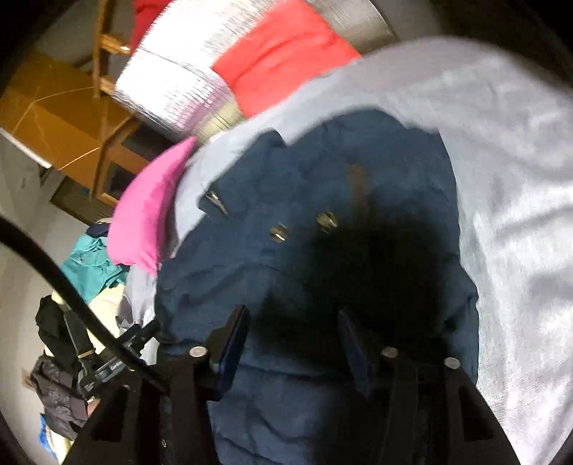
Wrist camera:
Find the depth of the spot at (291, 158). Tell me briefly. 24 centimetres from the camera.
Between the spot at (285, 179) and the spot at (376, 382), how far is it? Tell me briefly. It comes to 22 centimetres.
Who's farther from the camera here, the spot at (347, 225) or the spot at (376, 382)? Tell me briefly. The spot at (347, 225) is more distant.
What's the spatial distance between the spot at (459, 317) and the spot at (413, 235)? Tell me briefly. Just about 5 centimetres.
